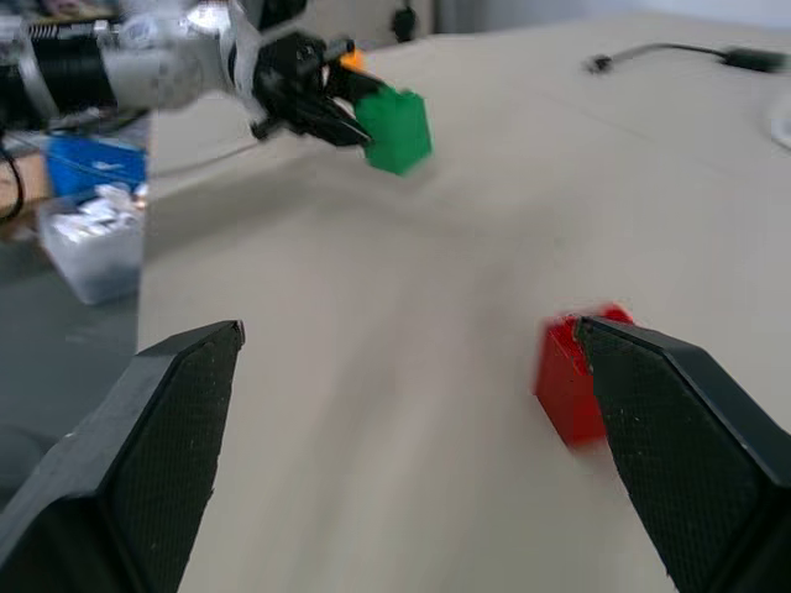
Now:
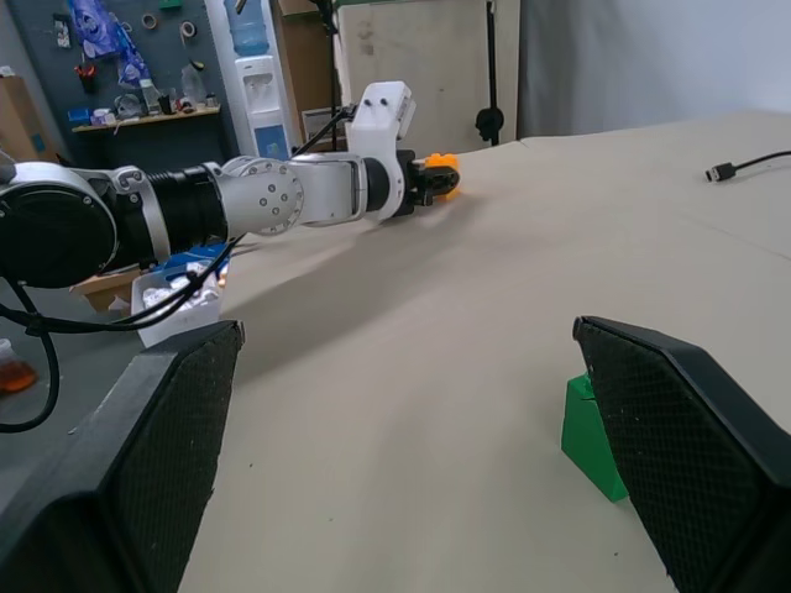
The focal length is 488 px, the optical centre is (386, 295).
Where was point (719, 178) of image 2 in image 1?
[600, 71]
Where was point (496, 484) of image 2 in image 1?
[396, 298]
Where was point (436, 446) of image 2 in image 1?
[350, 279]
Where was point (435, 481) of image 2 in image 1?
[349, 300]
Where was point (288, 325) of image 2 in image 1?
[218, 206]
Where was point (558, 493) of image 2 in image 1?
[441, 299]
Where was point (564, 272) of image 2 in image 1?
[459, 151]
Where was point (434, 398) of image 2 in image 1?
[348, 248]
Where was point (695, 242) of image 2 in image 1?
[568, 124]
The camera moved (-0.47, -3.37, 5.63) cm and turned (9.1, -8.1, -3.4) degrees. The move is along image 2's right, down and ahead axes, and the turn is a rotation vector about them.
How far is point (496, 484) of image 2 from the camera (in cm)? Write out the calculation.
Same point in image 1: (396, 298)
Lens distortion: small
Without the rotation = (396, 298) rotated by (-9.1, 8.1, 3.4) degrees = (464, 380)
Shift in y = 380 − 484 = -104 px
Pixels from centre = 380 − 295 = 85 px
Depth = (focal length × move down − pixels from centre × move ahead) ÷ shift = (488 × (-3.37) − 85 × 5.63) ÷ (-104) = (-1644.56 − 478.55) ÷ (-104) = -2123.11 ÷ (-104) = 20.4 cm
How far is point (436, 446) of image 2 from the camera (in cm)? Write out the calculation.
Same point in image 1: (350, 279)
Lens distortion: small
Without the rotation = (350, 279) rotated by (-9.1, 8.1, 3.4) degrees = (418, 357)
Shift in y = 357 − 446 = -89 px
Pixels from centre = 357 − 295 = 62 px
Depth = (focal length × move down − pixels from centre × move ahead) ÷ shift = (488 × (-3.37) − 62 × 5.63) ÷ (-89) = (-1644.56 − 349.06) ÷ (-89) = -1993.62 ÷ (-89) = 22.4 cm
